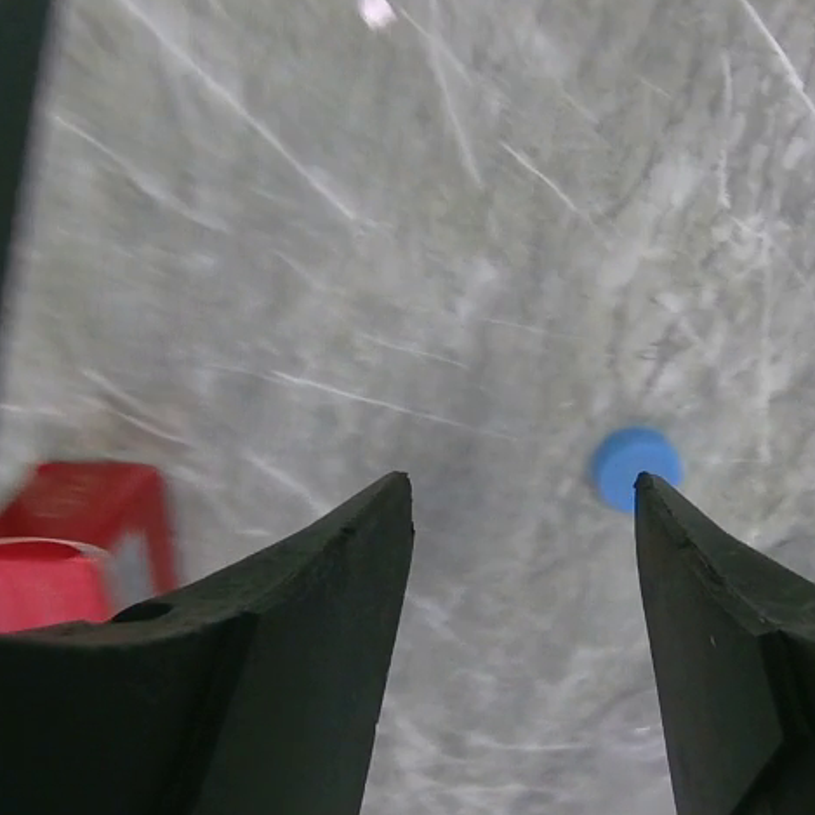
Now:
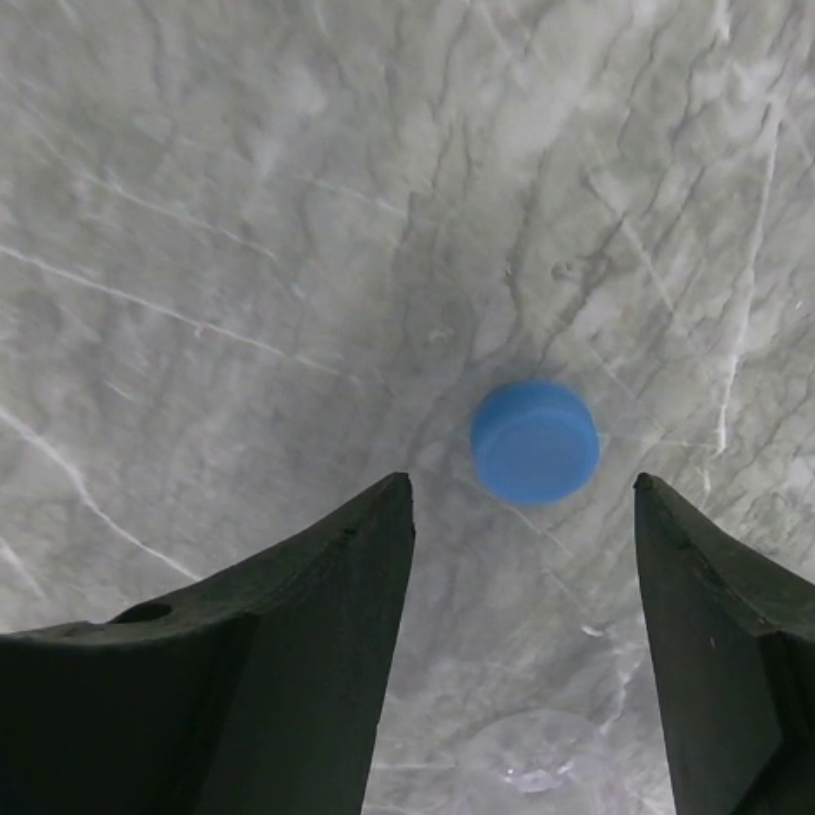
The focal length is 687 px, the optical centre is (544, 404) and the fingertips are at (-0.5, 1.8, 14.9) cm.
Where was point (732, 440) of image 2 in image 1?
[774, 454]
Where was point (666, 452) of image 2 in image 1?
[727, 468]
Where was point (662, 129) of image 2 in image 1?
[697, 262]
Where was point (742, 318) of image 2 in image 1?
[765, 370]
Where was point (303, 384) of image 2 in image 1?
[482, 447]
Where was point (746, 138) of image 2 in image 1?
[749, 259]
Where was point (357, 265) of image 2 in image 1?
[516, 366]
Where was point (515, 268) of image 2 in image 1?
[613, 356]
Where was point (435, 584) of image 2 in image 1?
[572, 584]
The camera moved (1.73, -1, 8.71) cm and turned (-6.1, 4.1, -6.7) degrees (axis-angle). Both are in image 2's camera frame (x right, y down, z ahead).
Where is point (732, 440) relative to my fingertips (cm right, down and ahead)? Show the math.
In image 1: (774, 454)
Lens distortion: small
With the camera's turn undone = (774, 454) rotated by (6.1, -4.1, 6.7) degrees = (717, 404)
Shift in y = 404 − 440 = -36 px
Pixels from centre = 404 − 404 = 0 px
Depth = (focal length × move down − pixels from centre × move ahead) / shift = (687 × (-1) − 0 × 8.71) / (-36) = (-687 − 0) / (-36) = -687 / (-36) = 19.1 cm
Right of the camera = (x − centre x) × depth / focal length = (732 − 544) × 19.1 / 687 = 5.2 cm
Down from the camera = (y − centre y) × depth / focal length = (440 − 404) × 19.1 / 687 = 1.0 cm
Offset = (right, down, depth) − fingertips = (5.2, 1.0, 19.1) − (-0.5, 1.8, 14.9) = (5.7, -0.8, 4.2) cm
Would the fingertips close on that exact spot? no
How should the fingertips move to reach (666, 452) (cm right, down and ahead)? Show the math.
In image 1: (727, 468)
Lens distortion: small
With the camera's turn undone = (727, 468) rotated by (6.1, -4.1, 6.7) degrees = (670, 412)
Shift in y = 412 − 452 = -40 px
Pixels from centre = 412 − 404 = 8 px
Depth = (focal length × move down − pixels from centre × move ahead) / shift = (687 × (-1) − 8 × 8.71) / (-40) = (-687 − 69.68) / (-40) = -756.68 / (-40) = 18.9 cm
Right of the camera = (x − centre x) × depth / focal length = (666 − 544) × 18.9 / 687 = 3.4 cm
Down from the camera = (y − centre y) × depth / focal length = (452 − 404) × 18.9 / 687 = 1.3 cm
Offset = (right, down, depth) − fingertips = (3.4, 1.3, 18.9) − (-0.5, 1.8, 14.9) = (3.9, -0.5, 4.0) cm
Would the fingertips close on that exact spot? no
